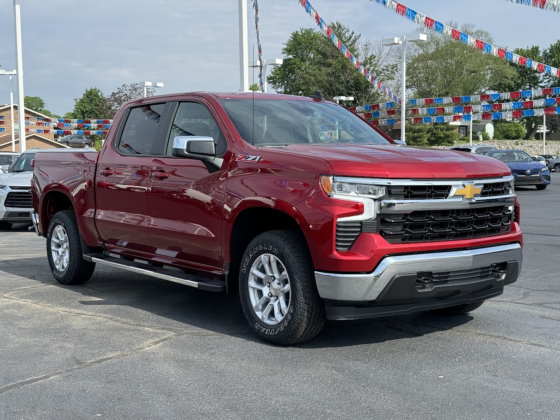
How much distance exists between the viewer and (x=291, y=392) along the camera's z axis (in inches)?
162

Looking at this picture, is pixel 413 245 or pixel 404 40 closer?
pixel 413 245

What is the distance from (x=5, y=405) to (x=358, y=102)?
65570mm

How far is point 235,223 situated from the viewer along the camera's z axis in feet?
17.8

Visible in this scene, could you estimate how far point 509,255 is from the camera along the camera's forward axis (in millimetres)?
5172

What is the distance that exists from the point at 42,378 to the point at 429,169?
287 centimetres

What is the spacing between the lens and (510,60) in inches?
947

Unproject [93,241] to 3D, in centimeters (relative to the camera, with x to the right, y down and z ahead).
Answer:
(-192, 32, 725)

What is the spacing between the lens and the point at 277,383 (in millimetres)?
4277

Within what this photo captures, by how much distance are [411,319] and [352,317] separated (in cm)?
141

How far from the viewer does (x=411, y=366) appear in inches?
181

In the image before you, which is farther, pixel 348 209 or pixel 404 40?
pixel 404 40

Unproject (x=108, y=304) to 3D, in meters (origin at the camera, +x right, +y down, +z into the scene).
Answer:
(-1.63, 0.90, 6.68)

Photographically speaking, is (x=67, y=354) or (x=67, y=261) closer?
(x=67, y=354)

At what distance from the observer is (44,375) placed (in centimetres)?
448

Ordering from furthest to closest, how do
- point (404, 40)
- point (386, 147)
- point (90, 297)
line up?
1. point (404, 40)
2. point (90, 297)
3. point (386, 147)

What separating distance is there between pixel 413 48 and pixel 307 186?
71605mm

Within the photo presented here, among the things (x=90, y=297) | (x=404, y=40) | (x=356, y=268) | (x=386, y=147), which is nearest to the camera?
(x=356, y=268)

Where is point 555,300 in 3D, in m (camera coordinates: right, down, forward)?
(2.56, 0.84, 6.54)

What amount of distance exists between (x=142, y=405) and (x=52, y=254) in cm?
443

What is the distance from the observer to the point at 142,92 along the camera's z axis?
57500 millimetres

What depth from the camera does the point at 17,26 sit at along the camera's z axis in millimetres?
27344

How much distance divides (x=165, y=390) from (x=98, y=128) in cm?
4764
